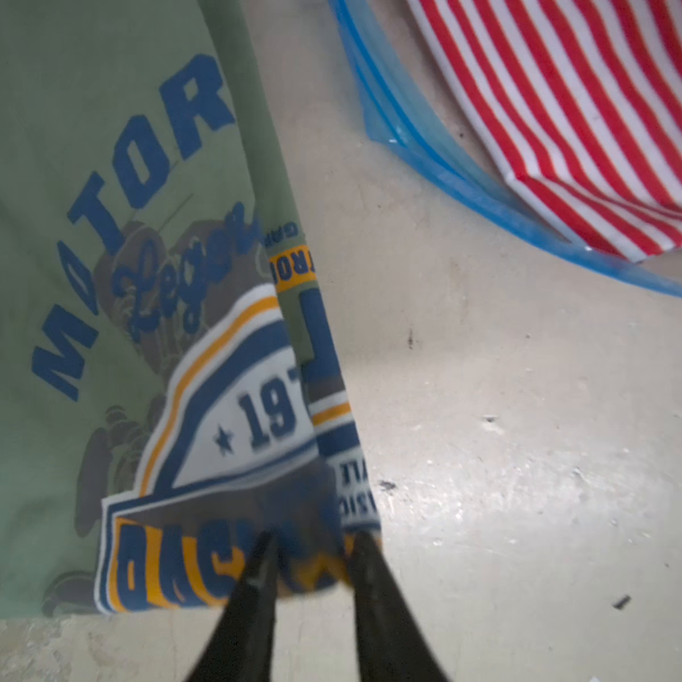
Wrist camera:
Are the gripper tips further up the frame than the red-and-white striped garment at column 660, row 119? no
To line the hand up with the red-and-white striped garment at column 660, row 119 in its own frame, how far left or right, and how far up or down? right by 5.2 in, up by 3.5 in
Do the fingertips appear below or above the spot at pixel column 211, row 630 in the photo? above
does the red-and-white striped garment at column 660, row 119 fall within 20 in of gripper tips yes
